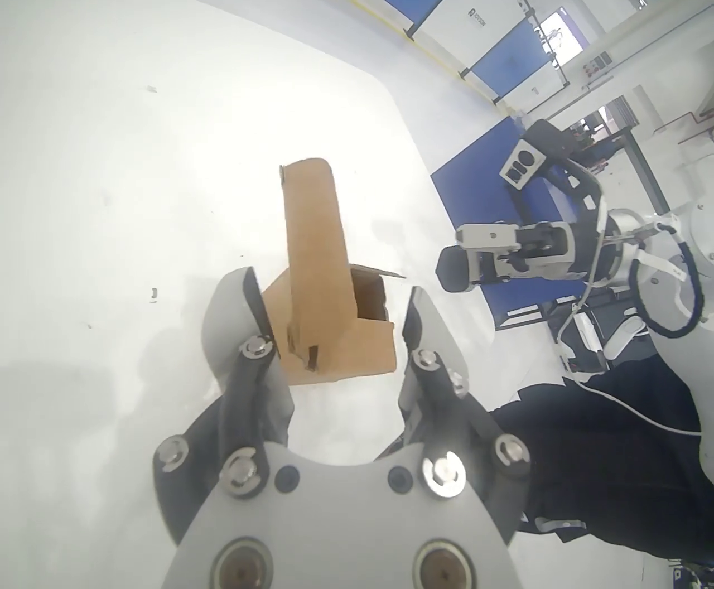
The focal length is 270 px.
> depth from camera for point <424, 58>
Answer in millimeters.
3078 mm.
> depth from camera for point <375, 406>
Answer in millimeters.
284 mm.
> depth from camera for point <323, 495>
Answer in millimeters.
55 mm.
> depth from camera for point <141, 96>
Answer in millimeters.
234 mm.
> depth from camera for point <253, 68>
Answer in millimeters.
333 mm.
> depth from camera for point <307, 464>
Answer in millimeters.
60 mm.
